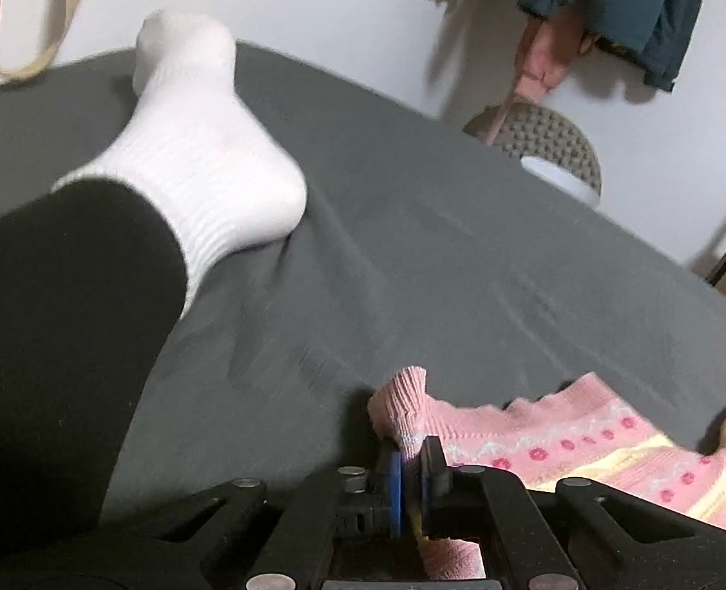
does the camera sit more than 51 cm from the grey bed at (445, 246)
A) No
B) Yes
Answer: A) No
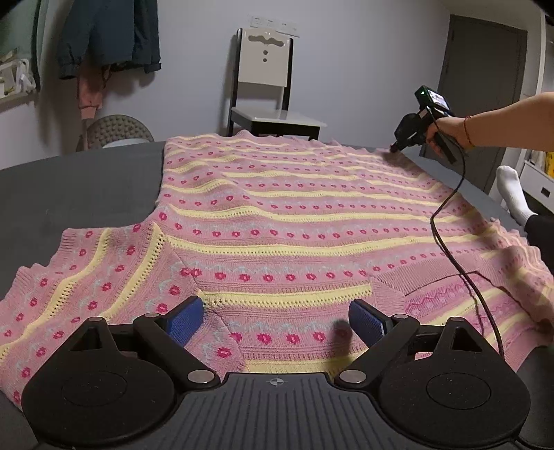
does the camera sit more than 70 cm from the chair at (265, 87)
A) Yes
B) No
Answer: A) Yes
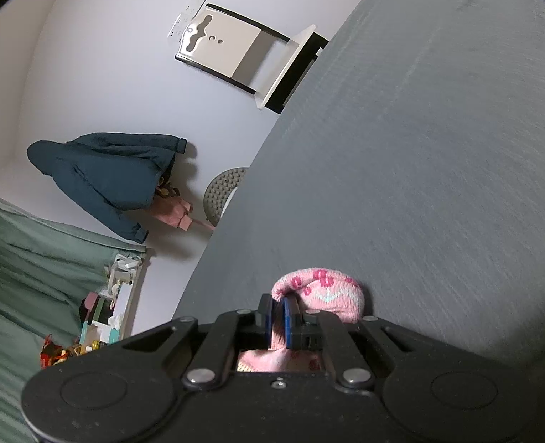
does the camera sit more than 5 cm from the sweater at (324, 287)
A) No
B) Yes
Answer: B) Yes
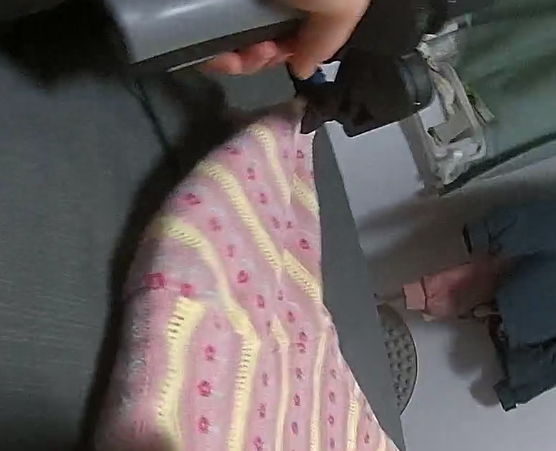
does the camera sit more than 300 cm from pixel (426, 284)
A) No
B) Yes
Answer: A) No
